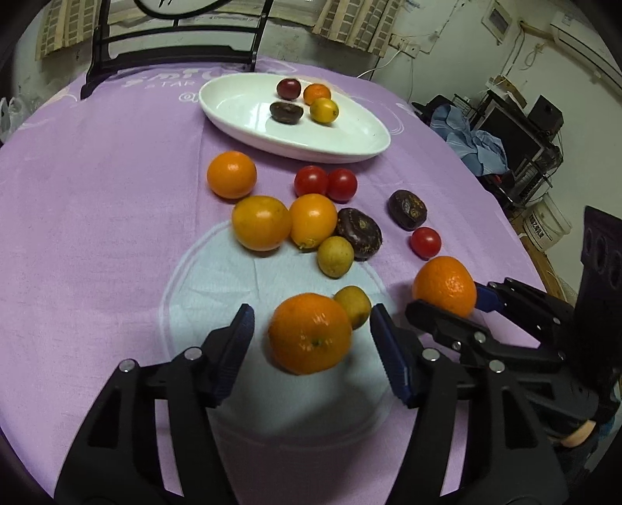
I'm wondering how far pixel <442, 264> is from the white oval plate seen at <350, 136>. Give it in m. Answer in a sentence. The actual distance between the white oval plate seen at <350, 136> and pixel <442, 264> is close to 0.240 m.
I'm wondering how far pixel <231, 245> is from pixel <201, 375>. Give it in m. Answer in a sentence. The actual distance between pixel <201, 375> and pixel <231, 245> is close to 0.101 m.
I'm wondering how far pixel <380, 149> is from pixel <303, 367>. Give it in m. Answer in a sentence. The actual distance between pixel <303, 367> and pixel <380, 149> is close to 0.227 m.
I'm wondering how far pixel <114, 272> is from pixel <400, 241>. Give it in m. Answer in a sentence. The actual distance between pixel <400, 241> and pixel <114, 272> is close to 0.234 m.
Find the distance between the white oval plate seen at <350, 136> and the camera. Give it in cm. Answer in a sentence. The white oval plate seen at <350, 136> appears at a camera distance of 30.3 cm.
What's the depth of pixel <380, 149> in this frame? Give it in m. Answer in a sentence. The estimated depth of pixel <380, 149> from the camera is 0.239 m.
